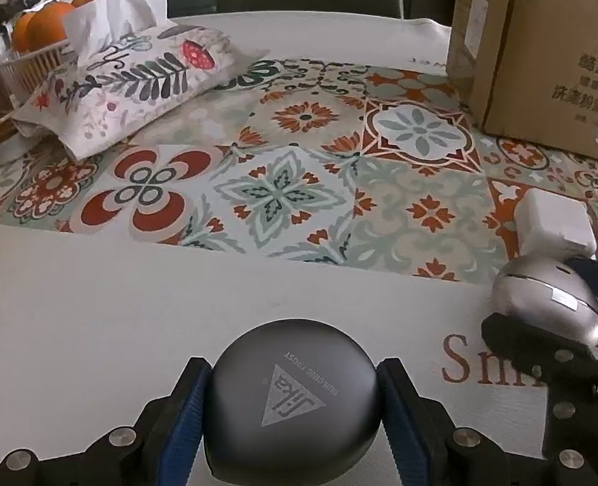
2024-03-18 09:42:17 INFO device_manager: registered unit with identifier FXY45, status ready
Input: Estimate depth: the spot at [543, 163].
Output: 25.9 centimeters
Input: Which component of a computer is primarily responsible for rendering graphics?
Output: The graphics processing unit
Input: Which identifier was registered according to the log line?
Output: FXY45
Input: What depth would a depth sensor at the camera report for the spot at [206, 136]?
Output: 28.0 centimeters
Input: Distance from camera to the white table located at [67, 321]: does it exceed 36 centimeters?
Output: no
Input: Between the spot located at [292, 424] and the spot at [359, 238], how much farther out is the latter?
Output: 10.8 centimeters
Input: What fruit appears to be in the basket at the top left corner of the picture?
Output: Orange
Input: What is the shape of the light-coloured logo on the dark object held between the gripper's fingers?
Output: A triangle
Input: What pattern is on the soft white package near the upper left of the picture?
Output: It is decorated with a printed pattern of leaves and red floral motifs.
